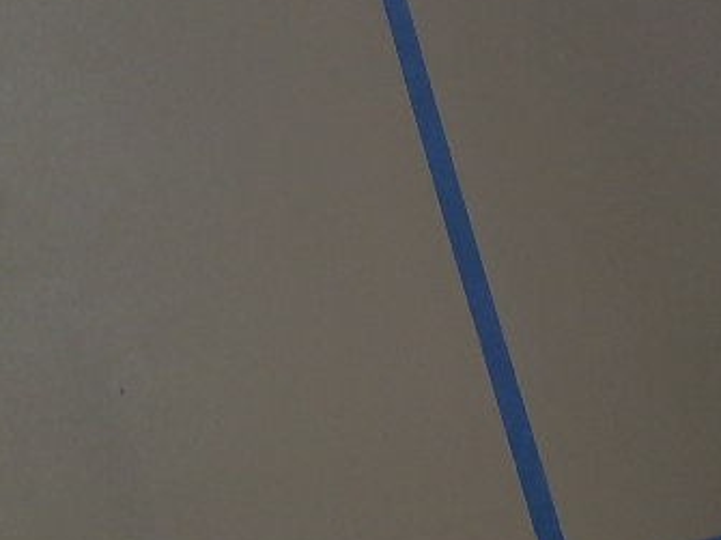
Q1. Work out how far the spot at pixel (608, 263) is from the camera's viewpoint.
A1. 38 centimeters

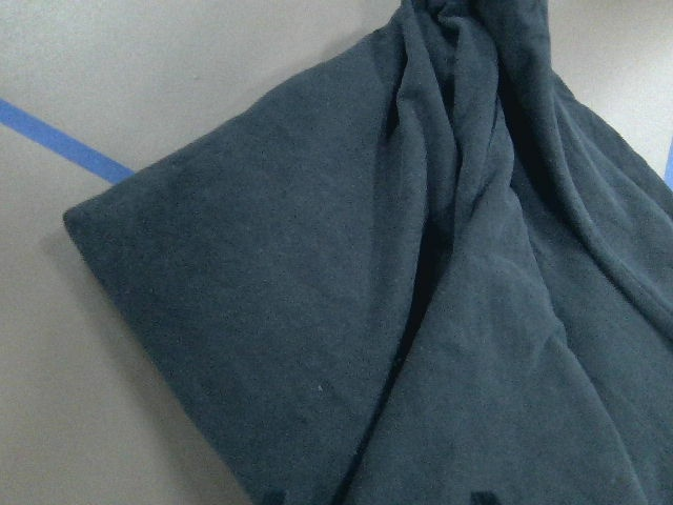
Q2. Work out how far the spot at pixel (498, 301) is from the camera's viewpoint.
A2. 19 centimeters

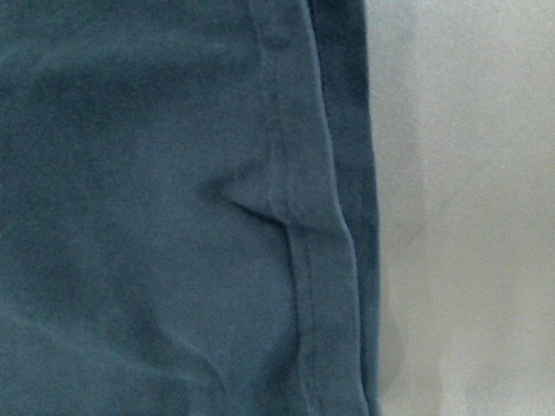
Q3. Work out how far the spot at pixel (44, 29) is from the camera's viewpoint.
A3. 13 centimeters

